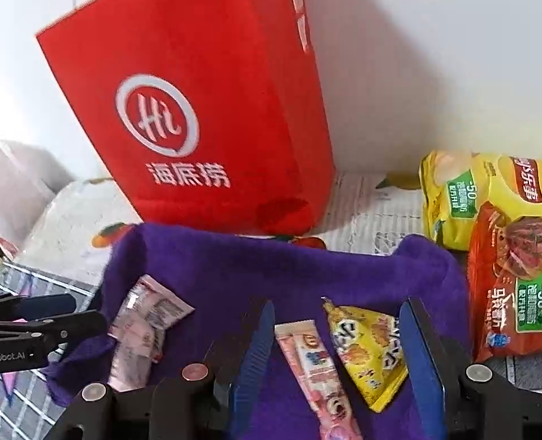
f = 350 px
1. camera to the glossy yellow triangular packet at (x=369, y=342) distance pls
208 mm.
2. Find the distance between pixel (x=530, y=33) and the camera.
217 mm.
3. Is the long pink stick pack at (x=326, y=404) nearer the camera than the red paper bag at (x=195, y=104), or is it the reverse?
The long pink stick pack.
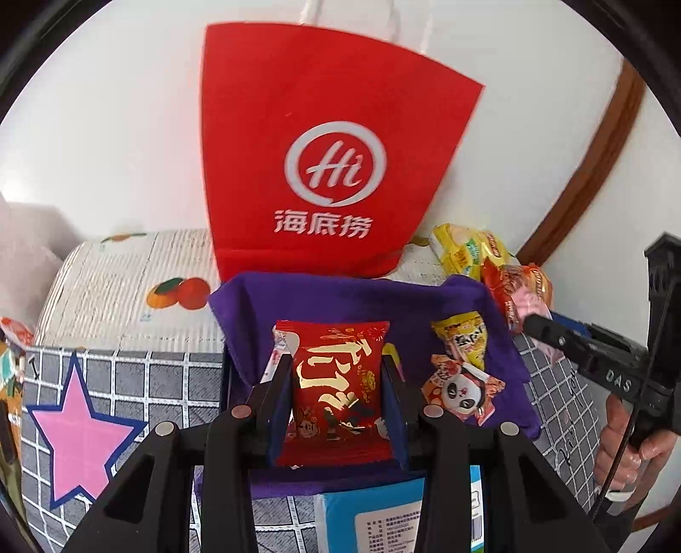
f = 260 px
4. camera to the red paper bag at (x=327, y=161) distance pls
195 mm.
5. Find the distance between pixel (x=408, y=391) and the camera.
86 mm.
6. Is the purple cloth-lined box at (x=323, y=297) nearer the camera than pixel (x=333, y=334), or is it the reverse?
Pixel (x=333, y=334).
